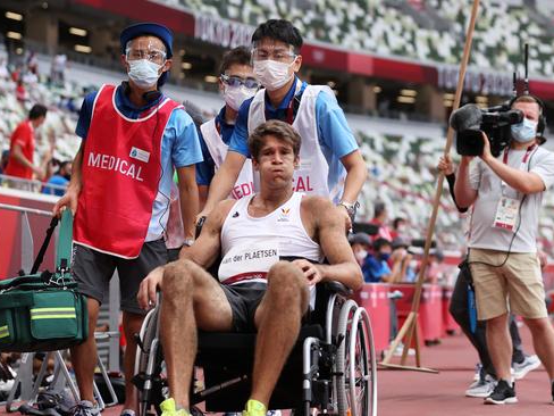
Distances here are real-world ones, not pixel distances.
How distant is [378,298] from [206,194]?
6860mm

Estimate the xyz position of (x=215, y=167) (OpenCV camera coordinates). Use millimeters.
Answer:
(-373, -243, 7485)

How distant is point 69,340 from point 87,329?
0.20 metres

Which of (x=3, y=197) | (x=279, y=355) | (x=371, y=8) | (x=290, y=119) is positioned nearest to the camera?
(x=279, y=355)

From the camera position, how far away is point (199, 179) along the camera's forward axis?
24.5ft

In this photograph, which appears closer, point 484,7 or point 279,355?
point 279,355

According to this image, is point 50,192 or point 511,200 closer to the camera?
point 511,200

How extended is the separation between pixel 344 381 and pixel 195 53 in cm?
4699

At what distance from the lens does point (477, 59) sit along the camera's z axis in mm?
58174

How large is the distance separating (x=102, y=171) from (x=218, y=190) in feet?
2.18

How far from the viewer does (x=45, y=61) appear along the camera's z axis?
1486 inches

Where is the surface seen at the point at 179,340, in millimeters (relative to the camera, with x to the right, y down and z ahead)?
(-383, 522, 4902)

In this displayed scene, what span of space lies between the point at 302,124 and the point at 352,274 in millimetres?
1244

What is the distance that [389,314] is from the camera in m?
14.7

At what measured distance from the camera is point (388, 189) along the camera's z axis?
135 ft

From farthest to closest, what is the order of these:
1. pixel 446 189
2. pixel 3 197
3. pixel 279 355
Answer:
pixel 446 189 > pixel 3 197 > pixel 279 355

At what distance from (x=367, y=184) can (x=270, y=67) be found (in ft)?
112

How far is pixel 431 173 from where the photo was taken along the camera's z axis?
48834 mm

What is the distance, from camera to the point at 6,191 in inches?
501

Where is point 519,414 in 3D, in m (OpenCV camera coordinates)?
(1.42, 1.21, 7.33)

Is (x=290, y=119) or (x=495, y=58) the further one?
(x=495, y=58)

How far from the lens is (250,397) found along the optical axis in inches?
193

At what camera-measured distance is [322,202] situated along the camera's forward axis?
5.58 meters
